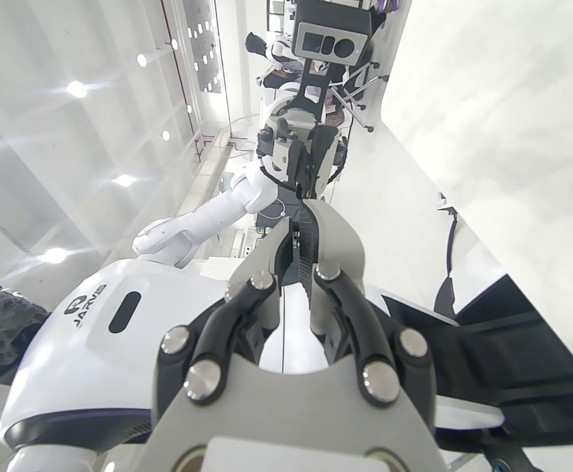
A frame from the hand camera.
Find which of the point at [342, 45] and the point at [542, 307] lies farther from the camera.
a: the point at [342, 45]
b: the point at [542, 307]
b

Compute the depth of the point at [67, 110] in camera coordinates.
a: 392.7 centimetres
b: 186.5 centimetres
a

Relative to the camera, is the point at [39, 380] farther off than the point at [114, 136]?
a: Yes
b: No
b

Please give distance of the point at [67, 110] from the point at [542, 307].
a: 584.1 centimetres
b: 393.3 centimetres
a

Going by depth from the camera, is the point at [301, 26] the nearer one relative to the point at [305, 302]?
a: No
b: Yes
b

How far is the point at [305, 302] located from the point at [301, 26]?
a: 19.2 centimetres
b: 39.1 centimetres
b

